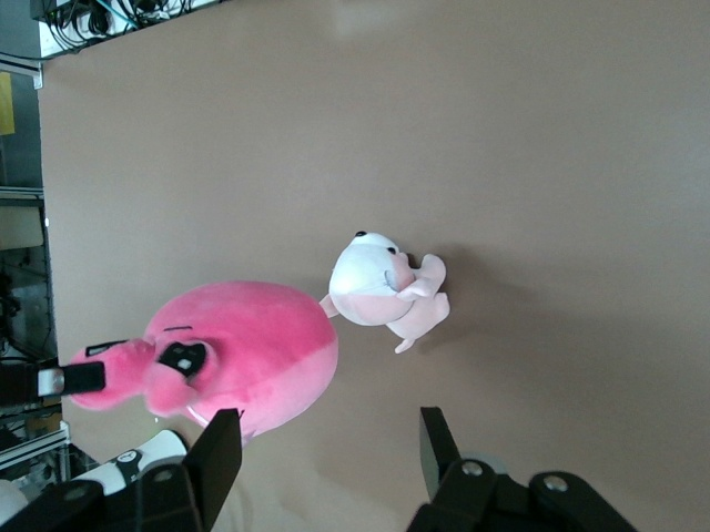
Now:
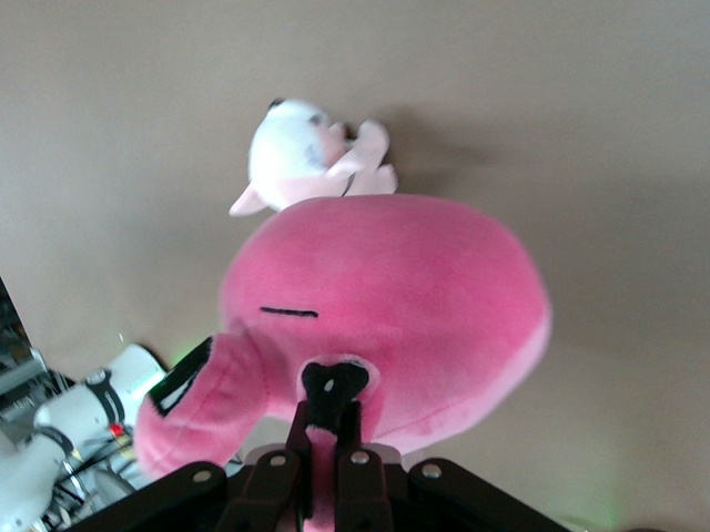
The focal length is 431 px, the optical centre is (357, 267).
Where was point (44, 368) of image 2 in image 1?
[67, 443]
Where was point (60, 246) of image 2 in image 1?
[123, 325]
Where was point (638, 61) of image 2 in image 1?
[665, 235]
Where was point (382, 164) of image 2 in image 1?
[438, 292]
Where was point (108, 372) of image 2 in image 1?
[139, 453]
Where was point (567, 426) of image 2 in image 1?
out of view
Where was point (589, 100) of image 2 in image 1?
[624, 260]
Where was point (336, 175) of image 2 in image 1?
[405, 298]
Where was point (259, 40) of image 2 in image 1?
[345, 180]
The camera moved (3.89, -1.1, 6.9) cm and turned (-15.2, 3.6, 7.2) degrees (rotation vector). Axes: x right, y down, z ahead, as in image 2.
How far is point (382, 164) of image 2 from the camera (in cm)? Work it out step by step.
Same point in image 1: (438, 292)
Lens distortion: small
With the camera's turn undone = (438, 292) rotated by (15.2, -3.6, -7.2) degrees = (407, 168)
Parallax in x = 407 - 382 = 25 px
Pixels from centre = 407 - 357 = 50 px
Depth = (focal length * move right - pixels from centre * move ahead) / parallax = (431 * 3.89 - 50 * 6.9) / 25 = (1676.59 - 345) / 25 = 1331.59 / 25 = 53.3 cm
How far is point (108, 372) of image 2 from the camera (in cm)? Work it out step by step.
Same point in image 1: (139, 453)
Lens distortion: small
With the camera's turn undone = (139, 453) rotated by (15.2, -3.6, -7.2) degrees = (141, 358)
Parallax in x = 141 - 108 = 33 px
Pixels from centre = 141 - 357 = -216 px
Depth = (focal length * move right - pixels from centre * move ahead) / parallax = (431 * 3.89 - (-216) * 6.9) / 33 = (1676.59 - (-1490.4)) / 33 = 3166.99 / 33 = 96.0 cm
